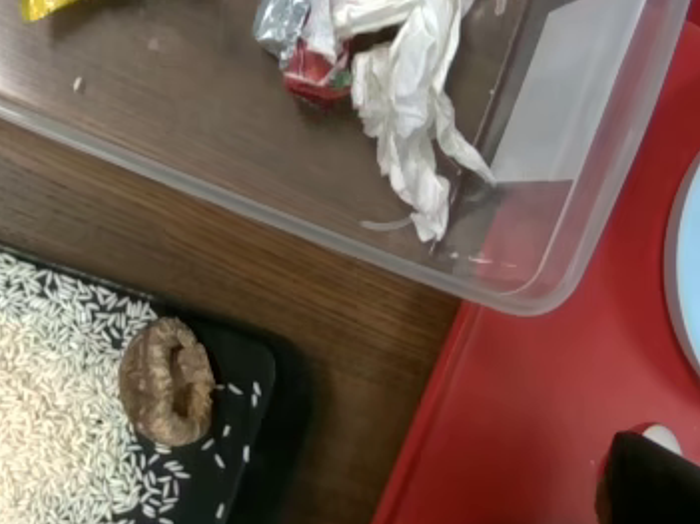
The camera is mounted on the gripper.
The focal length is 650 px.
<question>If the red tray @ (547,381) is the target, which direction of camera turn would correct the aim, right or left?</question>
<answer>right</answer>
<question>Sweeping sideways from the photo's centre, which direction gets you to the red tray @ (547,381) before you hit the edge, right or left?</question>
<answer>right</answer>
